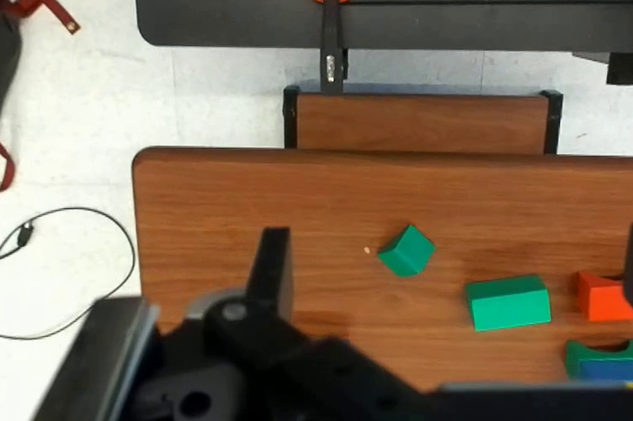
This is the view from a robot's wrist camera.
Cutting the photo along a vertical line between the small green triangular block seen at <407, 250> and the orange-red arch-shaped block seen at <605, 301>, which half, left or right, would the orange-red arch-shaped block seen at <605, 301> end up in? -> right
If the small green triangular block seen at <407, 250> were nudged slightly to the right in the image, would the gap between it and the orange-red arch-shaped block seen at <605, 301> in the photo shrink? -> yes
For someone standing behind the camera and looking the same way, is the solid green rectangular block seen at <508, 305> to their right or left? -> right
